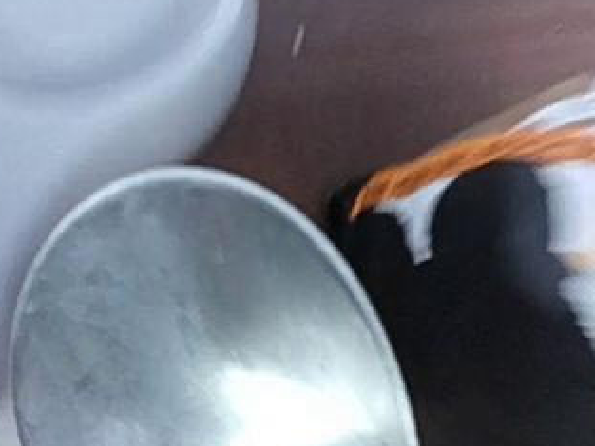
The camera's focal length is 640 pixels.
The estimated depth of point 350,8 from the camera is 31.1 centimeters.
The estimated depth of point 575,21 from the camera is 36.3 centimeters.
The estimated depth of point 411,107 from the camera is 30.8 centimeters.
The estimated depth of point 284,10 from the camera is 29.9 centimeters.
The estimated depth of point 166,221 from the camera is 9.6 centimeters.
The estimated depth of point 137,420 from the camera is 10.7 centimeters.
